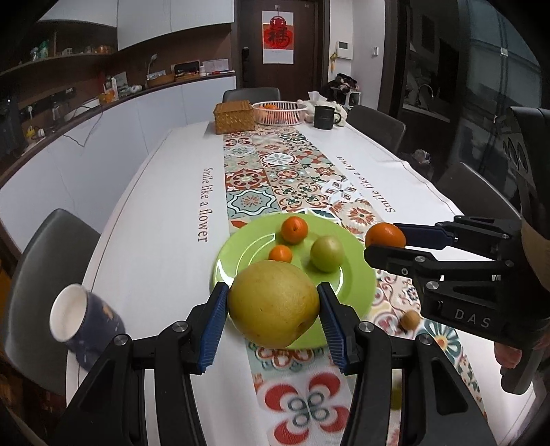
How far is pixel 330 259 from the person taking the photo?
268mm

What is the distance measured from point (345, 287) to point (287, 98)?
2.361 meters

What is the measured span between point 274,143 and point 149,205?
437mm

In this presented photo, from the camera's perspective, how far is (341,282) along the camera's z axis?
0.897ft

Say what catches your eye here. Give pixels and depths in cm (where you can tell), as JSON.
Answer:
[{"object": "large yellow pear", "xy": [273, 303], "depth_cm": 9.5}, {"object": "dark blue mug", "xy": [86, 324]}, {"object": "wicker box", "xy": [233, 116], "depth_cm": 71.4}, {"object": "green plate", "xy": [240, 254], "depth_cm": 30.1}]

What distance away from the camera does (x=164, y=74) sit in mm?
1366

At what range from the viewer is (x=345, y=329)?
7.7 cm

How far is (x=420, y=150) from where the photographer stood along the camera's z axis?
1.789 m

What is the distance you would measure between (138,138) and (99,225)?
92.4 centimetres

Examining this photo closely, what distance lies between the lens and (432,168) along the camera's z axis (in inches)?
67.13

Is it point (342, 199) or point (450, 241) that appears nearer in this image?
point (450, 241)

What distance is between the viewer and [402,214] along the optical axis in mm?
390

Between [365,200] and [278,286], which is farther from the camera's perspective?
[365,200]

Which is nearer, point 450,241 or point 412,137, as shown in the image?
point 450,241

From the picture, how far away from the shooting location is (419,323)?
222 mm

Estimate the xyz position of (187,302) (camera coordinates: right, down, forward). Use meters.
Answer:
(-0.115, 0.093, 0.259)

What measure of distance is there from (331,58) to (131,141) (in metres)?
2.068

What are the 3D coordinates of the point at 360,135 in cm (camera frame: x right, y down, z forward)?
(37.6, -42.2, 77.9)
